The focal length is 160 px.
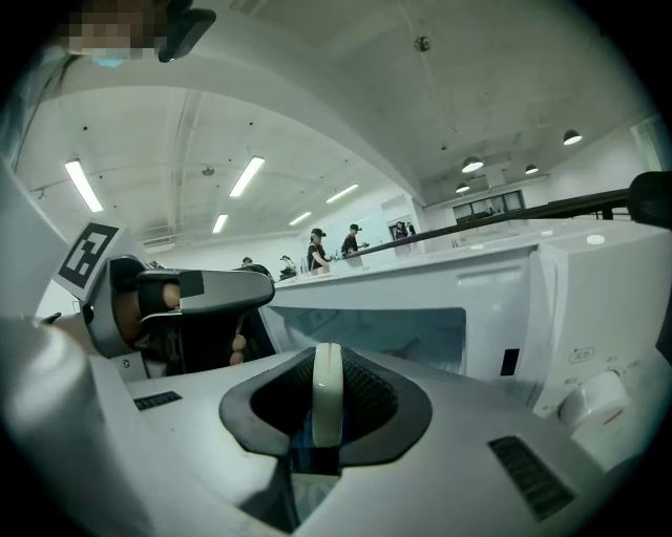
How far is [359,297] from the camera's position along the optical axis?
0.419ft

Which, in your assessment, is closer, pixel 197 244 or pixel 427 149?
pixel 427 149

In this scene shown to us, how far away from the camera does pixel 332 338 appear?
0.386 meters

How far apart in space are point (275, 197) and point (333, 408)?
17.721 feet

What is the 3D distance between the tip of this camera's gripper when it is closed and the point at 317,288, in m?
0.062

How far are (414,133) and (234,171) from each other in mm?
3887

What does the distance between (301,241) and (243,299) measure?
617.7 cm

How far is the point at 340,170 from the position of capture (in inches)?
166.15

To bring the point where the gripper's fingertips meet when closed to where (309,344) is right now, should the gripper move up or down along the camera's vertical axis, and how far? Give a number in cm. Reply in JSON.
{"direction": "down", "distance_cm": 11.7}

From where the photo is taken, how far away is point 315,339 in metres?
0.353

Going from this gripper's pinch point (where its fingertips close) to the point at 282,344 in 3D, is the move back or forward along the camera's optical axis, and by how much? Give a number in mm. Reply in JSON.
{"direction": "forward", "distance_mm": 173}

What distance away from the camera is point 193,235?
13.340 ft

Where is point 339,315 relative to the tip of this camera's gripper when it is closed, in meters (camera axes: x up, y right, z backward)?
(-0.074, 0.025, -0.319)

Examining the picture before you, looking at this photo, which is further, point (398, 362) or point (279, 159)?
point (279, 159)

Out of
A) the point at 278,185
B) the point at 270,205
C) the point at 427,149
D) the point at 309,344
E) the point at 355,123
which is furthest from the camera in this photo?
the point at 270,205

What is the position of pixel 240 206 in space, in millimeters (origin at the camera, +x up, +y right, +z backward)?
(1945, -2839, -4328)

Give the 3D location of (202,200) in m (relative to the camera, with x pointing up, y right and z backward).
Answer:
(1.792, -3.432, -3.290)

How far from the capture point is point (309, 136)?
2.656 metres

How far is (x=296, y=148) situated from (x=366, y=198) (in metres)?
2.932

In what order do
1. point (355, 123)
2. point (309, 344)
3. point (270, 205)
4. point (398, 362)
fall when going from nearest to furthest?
point (398, 362), point (309, 344), point (355, 123), point (270, 205)

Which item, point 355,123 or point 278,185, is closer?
point 355,123

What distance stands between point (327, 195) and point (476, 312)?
566.4cm

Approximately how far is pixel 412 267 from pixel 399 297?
0.079ft

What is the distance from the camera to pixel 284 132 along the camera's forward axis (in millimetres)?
2359

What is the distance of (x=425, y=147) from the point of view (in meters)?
2.865

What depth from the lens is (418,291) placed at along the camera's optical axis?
0.095 metres

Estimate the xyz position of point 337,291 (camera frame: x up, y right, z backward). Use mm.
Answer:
(-20, 4, -141)
